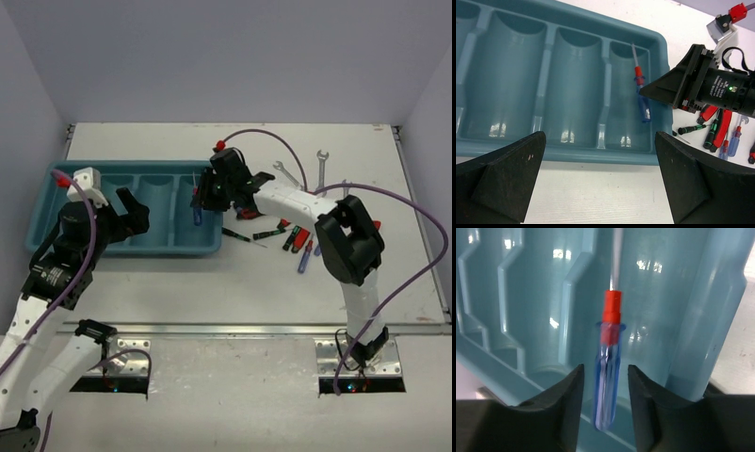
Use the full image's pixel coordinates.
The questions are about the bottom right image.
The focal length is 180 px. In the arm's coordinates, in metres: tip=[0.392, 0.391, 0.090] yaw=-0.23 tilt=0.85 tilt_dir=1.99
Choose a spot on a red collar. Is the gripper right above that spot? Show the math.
Red collar: pixel (612, 308)
Going straight down, the gripper lands at: (605, 370)
Error right in the picture ≈ 0.003 m
Error up in the picture ≈ 0.049 m
Picture right, in the arm's axes = (cos(yaw), sin(yaw)) = (cos(-0.23), sin(-0.23)) = (0.974, -0.228)
Picture up, in the arm's axes = (-sin(yaw), cos(yaw)) = (0.228, 0.974)
Move = error right * picture right + error up * picture up = 0.003 * (0.974, -0.228) + 0.049 * (0.228, 0.974) = (0.014, 0.047) m
Target = tip + move = (0.392, 0.391) + (0.014, 0.047) = (0.406, 0.438) m
Distance to move = sqrt(0.014^2 + 0.047^2) = 0.049 m
Lined up (within 0.02 m)? 0.049 >= 0.02, so no
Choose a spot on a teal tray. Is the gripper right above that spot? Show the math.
Teal tray: pixel (710, 316)
Going straight down, the gripper lands at: (605, 370)
Error right in the picture ≈ 0.071 m
Error up in the picture ≈ 0.045 m
Picture right, in the arm's axes = (cos(yaw), sin(yaw)) = (cos(-0.23), sin(-0.23)) = (0.974, -0.228)
Picture up, in the arm's axes = (-sin(yaw), cos(yaw)) = (0.228, 0.974)
Move = error right * picture right + error up * picture up = 0.071 * (0.974, -0.228) + 0.045 * (0.228, 0.974) = (0.079, 0.028) m
Target = tip + move = (0.392, 0.391) + (0.079, 0.028) = (0.471, 0.419) m
Distance to move = sqrt(0.079^2 + 0.028^2) = 0.084 m
Lined up (within 0.02 m)? 0.084 >= 0.02, so no
